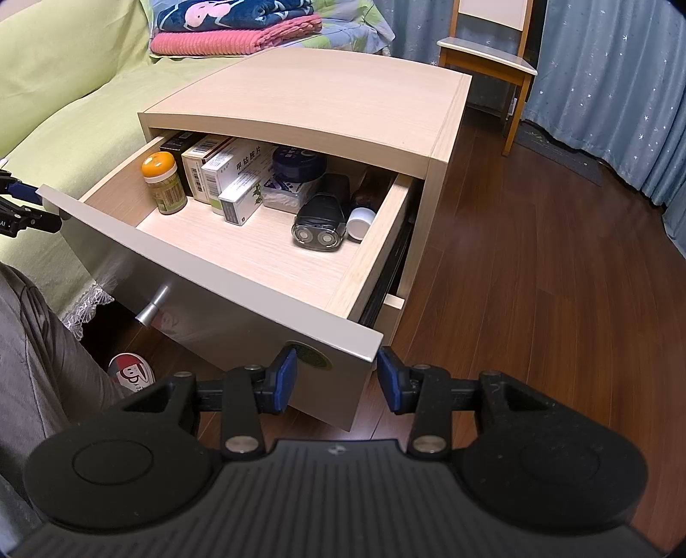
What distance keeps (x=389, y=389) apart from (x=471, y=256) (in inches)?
29.91

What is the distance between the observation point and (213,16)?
650 mm

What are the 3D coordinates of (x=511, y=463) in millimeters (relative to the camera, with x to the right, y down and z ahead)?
(31, 33, 44)

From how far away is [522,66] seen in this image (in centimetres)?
82.2

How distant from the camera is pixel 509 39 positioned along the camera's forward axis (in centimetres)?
95.5

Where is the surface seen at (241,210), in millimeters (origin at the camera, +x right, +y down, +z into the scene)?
(-112, -78, 347)

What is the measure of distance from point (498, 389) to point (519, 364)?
644 millimetres

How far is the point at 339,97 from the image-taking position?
12.20 inches

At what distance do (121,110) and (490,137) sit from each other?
54.42 inches

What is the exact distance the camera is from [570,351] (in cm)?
60.4

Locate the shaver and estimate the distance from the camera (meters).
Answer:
[319, 218], 0.320 meters

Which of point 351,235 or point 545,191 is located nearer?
point 351,235

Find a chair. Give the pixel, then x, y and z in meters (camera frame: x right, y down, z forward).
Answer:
(488, 55), at (0.528, -0.788, 0.834)

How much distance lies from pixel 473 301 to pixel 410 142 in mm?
539

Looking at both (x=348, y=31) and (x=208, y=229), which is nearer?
(x=208, y=229)

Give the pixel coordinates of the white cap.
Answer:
(360, 220)

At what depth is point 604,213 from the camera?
3.112 ft

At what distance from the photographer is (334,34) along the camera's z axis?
97.4 cm

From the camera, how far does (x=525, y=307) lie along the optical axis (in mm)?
683

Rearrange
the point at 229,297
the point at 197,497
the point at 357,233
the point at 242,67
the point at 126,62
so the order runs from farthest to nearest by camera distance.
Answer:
the point at 126,62
the point at 242,67
the point at 357,233
the point at 229,297
the point at 197,497
